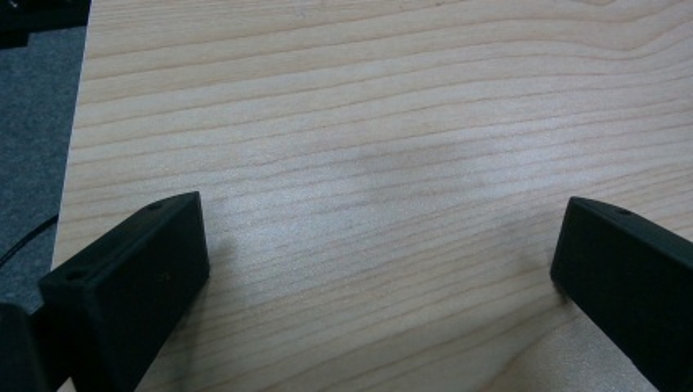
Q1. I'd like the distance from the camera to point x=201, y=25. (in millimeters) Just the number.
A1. 174

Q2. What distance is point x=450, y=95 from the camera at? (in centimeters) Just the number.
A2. 16.7

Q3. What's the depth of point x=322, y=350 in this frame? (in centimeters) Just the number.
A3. 12.2

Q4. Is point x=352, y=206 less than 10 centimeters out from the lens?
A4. Nope.

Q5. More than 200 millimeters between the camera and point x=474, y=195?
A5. Nope.

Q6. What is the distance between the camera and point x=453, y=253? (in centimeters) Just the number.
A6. 13.7

